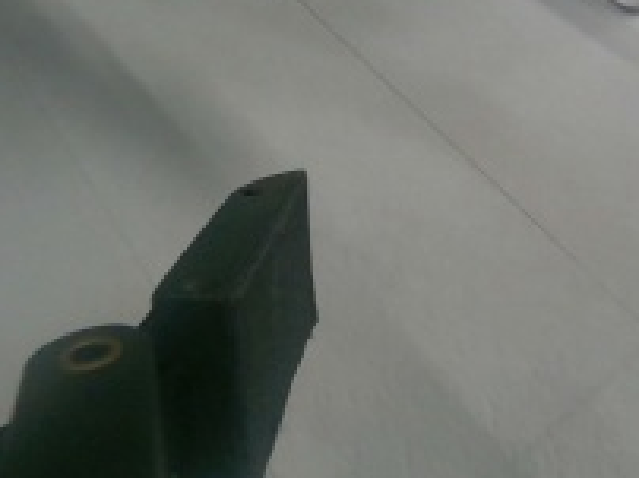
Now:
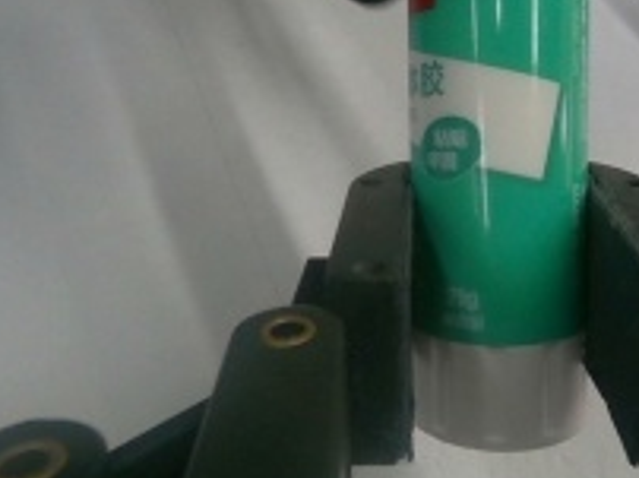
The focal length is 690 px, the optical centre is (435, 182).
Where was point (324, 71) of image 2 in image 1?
[126, 20]
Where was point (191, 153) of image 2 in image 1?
[12, 110]
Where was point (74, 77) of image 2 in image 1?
out of view
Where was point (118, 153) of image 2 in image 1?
out of view
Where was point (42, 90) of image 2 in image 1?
out of view
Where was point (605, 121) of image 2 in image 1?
out of view
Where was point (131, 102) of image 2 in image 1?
out of view
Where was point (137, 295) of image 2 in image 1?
out of view
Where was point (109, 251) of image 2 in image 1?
out of view
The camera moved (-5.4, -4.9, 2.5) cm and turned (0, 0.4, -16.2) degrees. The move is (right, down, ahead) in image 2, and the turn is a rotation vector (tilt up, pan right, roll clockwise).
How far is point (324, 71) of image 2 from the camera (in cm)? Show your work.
Match in image 1: (126, 20)
Lens distortion: small
With the camera's turn undone = (126, 20) rotated by (0, -0.4, 16.2) degrees = (178, -61)
Disparity in x = 178 - 324 = -146 px
Pixels from centre = 178 - 435 = -257 px
Depth = (focal length * move right - pixels from centre * move ahead) / disparity = (690 * (-5.4) - (-257) * 2.5) / (-146) = (-3726 - (-642.5)) / (-146) = -3083.5 / (-146) = 21.1 cm
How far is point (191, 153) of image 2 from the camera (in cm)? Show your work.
Match in image 1: (12, 110)
Lens distortion: small
With the camera's turn undone = (12, 110) rotated by (0, -0.4, 16.2) degrees = (43, -7)
Disparity in y = -7 - 153 = -160 px
Pixels from centre = -7 - 182 = -189 px
Depth = (focal length * move down - pixels from centre * move ahead) / disparity = (690 * (-4.9) - (-189) * 2.5) / (-160) = (-3381 - (-472.5)) / (-160) = -2908.5 / (-160) = 18.2 cm
